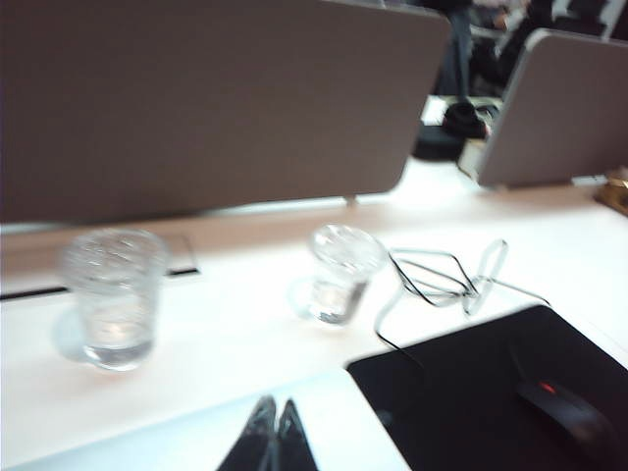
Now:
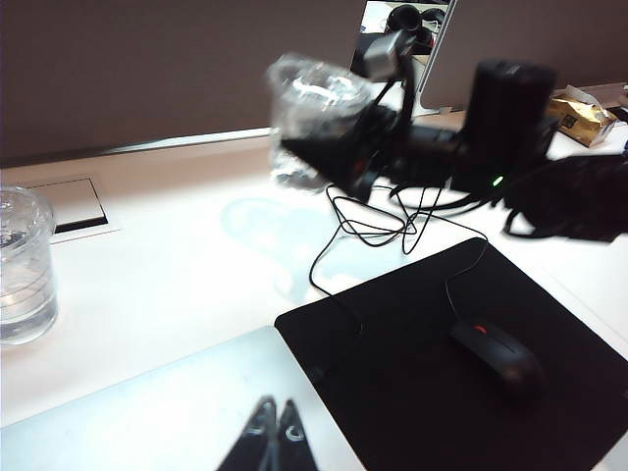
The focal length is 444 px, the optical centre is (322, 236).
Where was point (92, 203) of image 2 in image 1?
[186, 256]
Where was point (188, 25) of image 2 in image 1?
[279, 111]
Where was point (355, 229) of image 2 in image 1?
[419, 289]
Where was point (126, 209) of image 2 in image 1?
[215, 262]
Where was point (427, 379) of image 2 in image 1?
[496, 434]
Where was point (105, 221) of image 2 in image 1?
[196, 271]
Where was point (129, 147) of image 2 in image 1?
[219, 212]
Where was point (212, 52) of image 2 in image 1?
[295, 133]
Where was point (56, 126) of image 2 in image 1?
[163, 190]
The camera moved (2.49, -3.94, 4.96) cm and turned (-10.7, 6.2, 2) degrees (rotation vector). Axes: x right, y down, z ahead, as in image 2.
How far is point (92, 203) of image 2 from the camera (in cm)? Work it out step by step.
Same point in image 1: (186, 256)
Lens distortion: small
With the camera's turn undone = (186, 256) rotated by (10.7, -6.2, -2) degrees = (129, 178)
Disparity in x = 129 − 92 = 37 px
Pixels from centre = 129 − 322 = -193 px
Depth = (focal length × move right − pixels from centre × move ahead) / disparity = (444 × 2.49 − (-193) × 4.96) / 37 = (1105.56 − (-957.28)) / 37 = 2062.84 / 37 = 55.8 cm
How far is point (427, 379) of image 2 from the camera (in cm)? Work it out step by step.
Same point in image 1: (496, 434)
Lens distortion: small
With the camera's turn undone = (496, 434) rotated by (10.7, -6.2, -2) degrees = (439, 332)
Disparity in y = 332 − 379 = -47 px
Pixels from centre = 332 − 236 = 96 px
Depth = (focal length × move down − pixels from centre × move ahead) / disparity = (444 × (-3.94) − 96 × 4.96) / (-47) = (-1749.36 − 476.16) / (-47) = -2225.52 / (-47) = 47.4 cm
